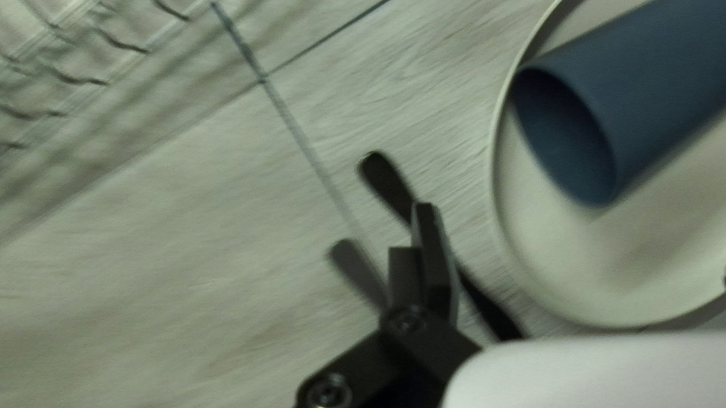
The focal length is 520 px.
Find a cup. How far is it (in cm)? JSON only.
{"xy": [668, 70], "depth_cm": 28.0}
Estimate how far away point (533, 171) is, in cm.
34.4
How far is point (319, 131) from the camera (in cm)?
31.1
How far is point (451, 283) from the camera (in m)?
0.117
